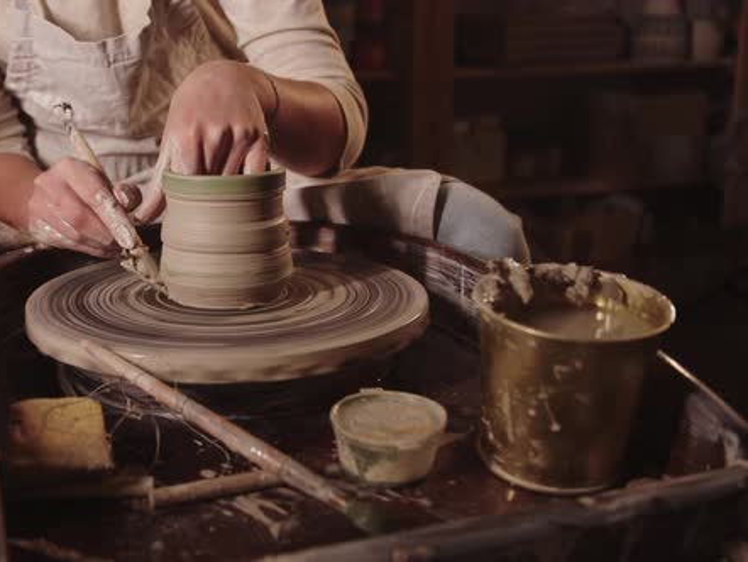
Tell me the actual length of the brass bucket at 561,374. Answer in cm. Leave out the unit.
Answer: 14.9
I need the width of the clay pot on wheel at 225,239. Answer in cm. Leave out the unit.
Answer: 10.7
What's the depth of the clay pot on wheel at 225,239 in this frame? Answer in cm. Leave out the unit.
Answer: 115.8
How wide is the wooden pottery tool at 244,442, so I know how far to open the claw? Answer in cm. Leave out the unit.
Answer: 1.5
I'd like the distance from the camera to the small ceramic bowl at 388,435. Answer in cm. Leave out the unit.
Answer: 97.5
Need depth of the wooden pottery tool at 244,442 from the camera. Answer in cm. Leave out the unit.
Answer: 98.4
